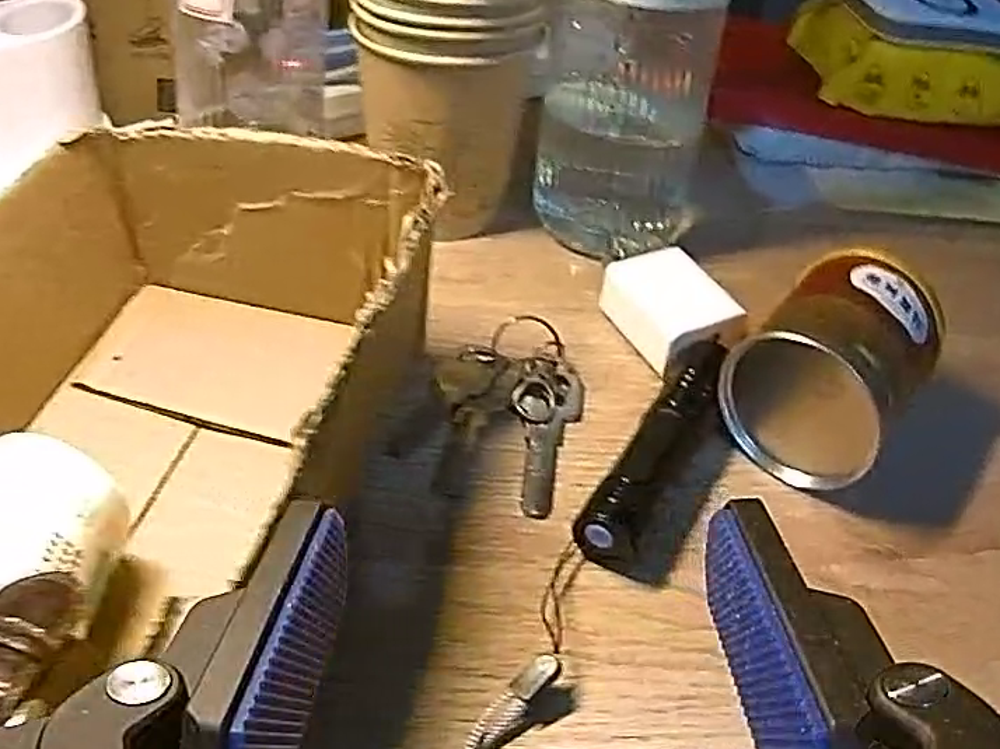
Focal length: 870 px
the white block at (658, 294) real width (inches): 1.5
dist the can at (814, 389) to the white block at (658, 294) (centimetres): 7.2
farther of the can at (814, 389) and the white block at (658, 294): white block
